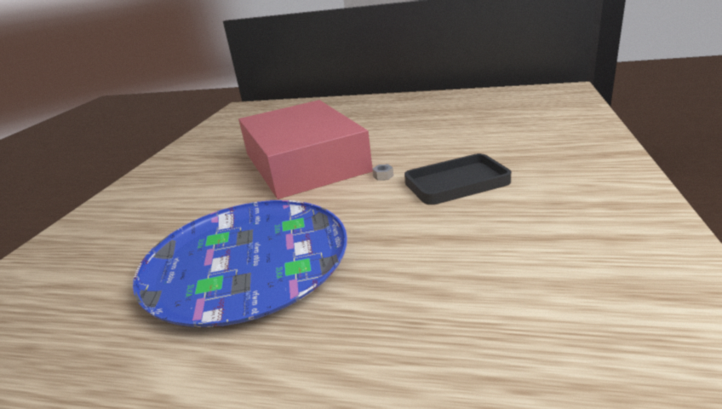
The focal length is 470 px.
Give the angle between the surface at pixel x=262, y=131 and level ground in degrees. 0
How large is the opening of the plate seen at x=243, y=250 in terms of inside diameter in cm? 22
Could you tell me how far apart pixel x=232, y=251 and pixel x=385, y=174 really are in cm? 24
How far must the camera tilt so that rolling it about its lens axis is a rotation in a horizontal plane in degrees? 62
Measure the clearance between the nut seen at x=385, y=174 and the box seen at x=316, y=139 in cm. 1
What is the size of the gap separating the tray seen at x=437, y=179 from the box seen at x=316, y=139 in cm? 6
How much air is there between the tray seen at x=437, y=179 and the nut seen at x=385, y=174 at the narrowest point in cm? 3
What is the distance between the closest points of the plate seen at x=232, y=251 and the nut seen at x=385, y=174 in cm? 11
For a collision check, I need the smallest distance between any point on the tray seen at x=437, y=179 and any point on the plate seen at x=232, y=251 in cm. 11
